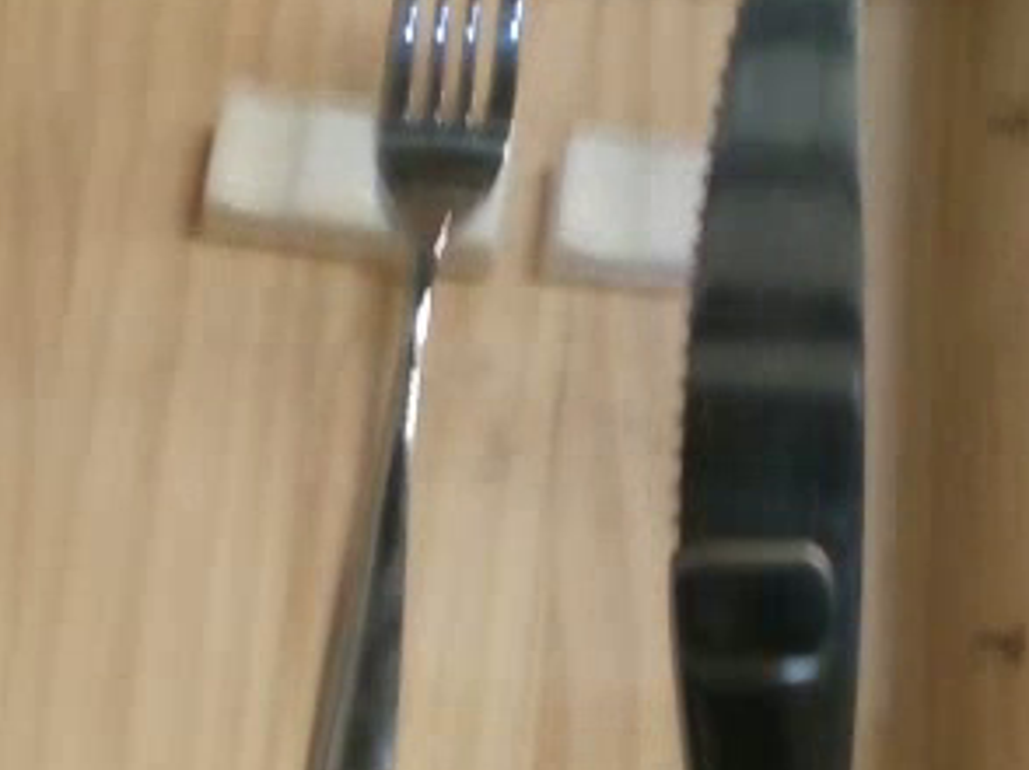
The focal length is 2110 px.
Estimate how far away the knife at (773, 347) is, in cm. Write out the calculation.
Actual size: about 1.4 cm
Edges: (687, 345), (861, 350)
Size in the image = sqrt((861 - 687)^2 + (350 - 345)^2) = 174 px
Distance from the camera = focal length * actual size / size in the image = 2110 * 1.4 / 174 = 17.0 cm
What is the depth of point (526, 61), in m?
0.543
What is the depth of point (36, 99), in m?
0.537
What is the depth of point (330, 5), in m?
0.547
